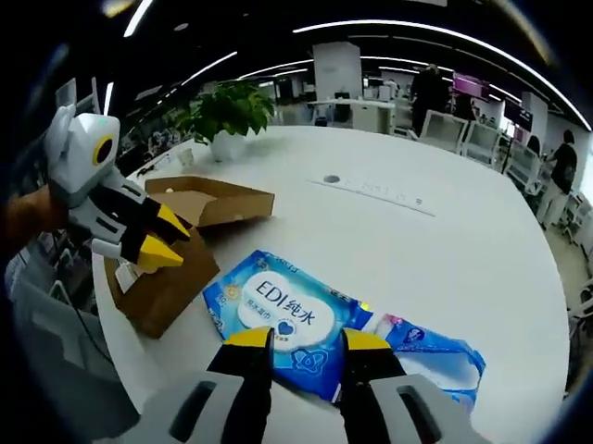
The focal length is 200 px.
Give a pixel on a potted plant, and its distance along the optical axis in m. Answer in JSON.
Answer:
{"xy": [226, 111], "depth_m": 0.516}

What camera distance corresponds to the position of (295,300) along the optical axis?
7.83 inches

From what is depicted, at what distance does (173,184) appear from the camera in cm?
41.2

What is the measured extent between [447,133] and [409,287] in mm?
1929

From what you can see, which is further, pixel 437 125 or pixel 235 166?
pixel 437 125

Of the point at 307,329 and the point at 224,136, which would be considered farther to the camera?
the point at 224,136

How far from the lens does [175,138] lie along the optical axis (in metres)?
4.25

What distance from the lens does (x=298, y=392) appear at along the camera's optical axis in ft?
0.50

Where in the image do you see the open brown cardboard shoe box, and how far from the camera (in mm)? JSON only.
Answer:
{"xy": [162, 286], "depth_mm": 192}

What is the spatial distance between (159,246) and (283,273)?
0.14 m

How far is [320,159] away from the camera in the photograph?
570 millimetres

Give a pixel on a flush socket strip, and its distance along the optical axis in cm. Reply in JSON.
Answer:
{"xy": [371, 190], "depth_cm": 41.3}

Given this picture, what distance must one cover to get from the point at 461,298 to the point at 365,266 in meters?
0.15

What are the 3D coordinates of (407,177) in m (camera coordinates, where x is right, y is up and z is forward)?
(0.271, 0.162, 0.457)

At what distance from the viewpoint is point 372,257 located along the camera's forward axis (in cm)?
27.4

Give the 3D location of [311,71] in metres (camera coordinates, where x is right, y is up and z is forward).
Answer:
(0.170, 4.661, 4.031)

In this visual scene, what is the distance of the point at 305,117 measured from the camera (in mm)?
4285

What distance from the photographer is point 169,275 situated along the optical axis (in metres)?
0.20

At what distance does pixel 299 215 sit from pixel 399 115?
2901 mm

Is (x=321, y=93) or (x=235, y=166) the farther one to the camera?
(x=321, y=93)
